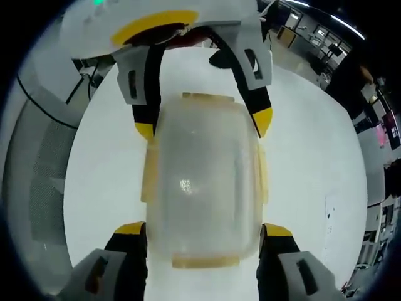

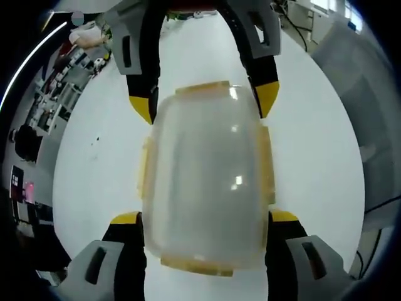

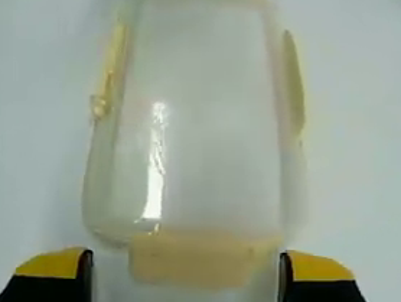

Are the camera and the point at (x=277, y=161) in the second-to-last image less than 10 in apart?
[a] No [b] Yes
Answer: [b]
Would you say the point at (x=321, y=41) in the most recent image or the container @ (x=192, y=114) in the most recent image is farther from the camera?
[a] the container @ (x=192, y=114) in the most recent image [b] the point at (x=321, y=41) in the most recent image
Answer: [b]
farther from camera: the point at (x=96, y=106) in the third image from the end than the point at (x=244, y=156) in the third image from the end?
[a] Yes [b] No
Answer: [a]
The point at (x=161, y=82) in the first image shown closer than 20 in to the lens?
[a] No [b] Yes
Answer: [b]
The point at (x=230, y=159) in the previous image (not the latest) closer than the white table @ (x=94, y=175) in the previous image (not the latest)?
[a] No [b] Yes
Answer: [b]
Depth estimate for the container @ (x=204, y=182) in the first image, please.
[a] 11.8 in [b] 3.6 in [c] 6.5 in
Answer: [c]
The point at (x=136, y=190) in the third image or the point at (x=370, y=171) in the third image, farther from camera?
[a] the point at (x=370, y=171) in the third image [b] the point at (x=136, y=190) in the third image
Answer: [a]
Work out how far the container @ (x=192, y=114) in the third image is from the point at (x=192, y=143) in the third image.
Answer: 0.7 in
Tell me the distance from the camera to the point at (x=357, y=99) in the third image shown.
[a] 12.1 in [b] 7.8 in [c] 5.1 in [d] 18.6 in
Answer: [b]
